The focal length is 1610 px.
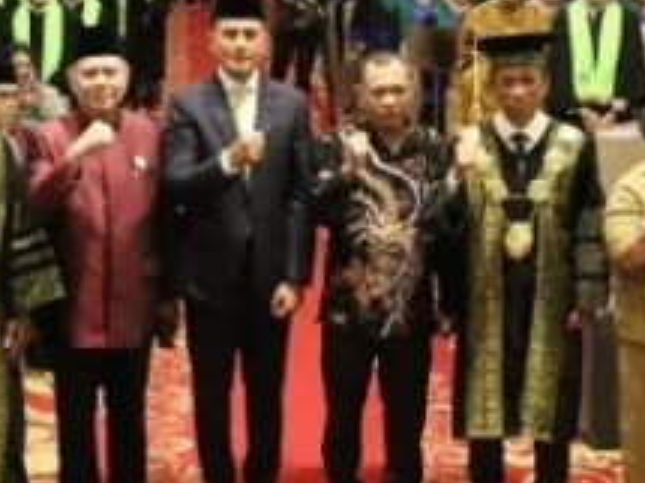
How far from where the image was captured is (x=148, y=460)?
577 centimetres

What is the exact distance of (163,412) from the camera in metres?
6.35

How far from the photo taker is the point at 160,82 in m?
12.5

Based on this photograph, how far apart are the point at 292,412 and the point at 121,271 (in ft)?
5.58

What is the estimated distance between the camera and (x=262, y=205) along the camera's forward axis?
16.1 feet

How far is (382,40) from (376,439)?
4.82m

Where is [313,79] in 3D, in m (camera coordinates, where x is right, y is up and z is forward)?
(-0.08, 1.40, 13.81)

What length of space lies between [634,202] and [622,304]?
1.02 ft

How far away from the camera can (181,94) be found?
4.86m

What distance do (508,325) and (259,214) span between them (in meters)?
0.83

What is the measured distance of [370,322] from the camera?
16.0ft

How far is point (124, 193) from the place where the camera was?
15.7ft

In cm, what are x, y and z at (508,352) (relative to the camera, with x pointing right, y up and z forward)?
(56, -34, 492)

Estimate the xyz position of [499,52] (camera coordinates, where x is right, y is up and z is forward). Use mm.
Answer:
(531, 569, 4839)

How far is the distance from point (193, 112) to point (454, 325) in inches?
41.3

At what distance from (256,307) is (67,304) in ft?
1.90

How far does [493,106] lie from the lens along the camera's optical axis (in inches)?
195

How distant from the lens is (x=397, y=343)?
4.93 m
